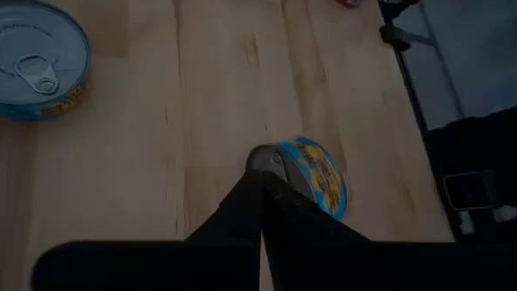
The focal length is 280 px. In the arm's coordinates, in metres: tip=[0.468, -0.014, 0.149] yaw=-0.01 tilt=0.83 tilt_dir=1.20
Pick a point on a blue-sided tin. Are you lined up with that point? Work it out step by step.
Blue-sided tin: pixel (23, 49)
Spot straight below the gripper: (189, 226)
Error right in the image ≈ -0.134 m
Error up in the image ≈ 0.109 m
Image right, in the arm's axes = (cos(yaw), sin(yaw)) = (cos(-0.01), sin(-0.01)) = (1.000, -0.010)
Image up, in the arm's axes = (-sin(yaw), cos(yaw)) = (0.010, 1.000)
Move = error right × image right + error up × image up = -0.134 × (1.000, -0.010) + 0.109 × (0.010, 1.000) = (-0.133, 0.110) m
Goal = tip + move = (0.468, -0.014) + (-0.133, 0.110) = (0.335, 0.096) m
Length of the move = √((-0.133)² + 0.110²) = 0.173 m
Lined up (within 0.02 m)? 0.173 ≥ 0.02, so no
